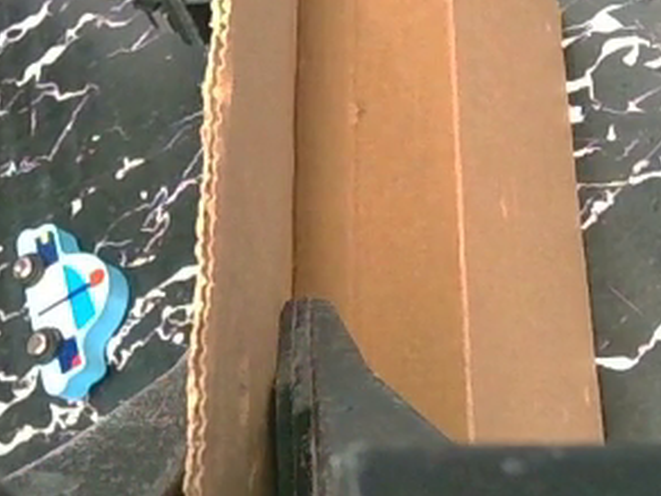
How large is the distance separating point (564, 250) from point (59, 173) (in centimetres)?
26.8

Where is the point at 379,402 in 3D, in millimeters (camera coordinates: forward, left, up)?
(98, -5, -17)

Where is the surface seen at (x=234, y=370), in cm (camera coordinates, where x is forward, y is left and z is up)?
(10.1, 1.1, -1.4)

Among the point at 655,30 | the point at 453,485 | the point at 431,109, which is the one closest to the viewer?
the point at 453,485

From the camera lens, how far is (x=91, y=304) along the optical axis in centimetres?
36.7

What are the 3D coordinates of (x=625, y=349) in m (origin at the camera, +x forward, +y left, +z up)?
(0.264, -0.087, -0.030)

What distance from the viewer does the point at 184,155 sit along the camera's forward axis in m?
0.386

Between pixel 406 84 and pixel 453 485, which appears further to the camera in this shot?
pixel 406 84

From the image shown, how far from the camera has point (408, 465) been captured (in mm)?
39

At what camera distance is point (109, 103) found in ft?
1.392

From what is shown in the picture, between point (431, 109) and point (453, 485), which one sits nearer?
point (453, 485)

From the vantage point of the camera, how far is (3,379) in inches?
16.06

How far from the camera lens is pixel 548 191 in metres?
0.249

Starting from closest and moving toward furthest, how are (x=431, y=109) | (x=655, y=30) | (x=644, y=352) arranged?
(x=431, y=109)
(x=644, y=352)
(x=655, y=30)

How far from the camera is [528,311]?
21.7 cm

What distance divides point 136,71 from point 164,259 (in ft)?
0.335

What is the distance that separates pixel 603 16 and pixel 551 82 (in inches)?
1.71

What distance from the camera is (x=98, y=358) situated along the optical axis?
36.9cm

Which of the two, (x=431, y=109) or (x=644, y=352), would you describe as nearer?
(x=431, y=109)

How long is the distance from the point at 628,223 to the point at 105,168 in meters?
0.242

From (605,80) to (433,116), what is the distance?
0.116 m

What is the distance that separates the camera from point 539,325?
22.2cm

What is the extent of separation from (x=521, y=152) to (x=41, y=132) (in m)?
0.292
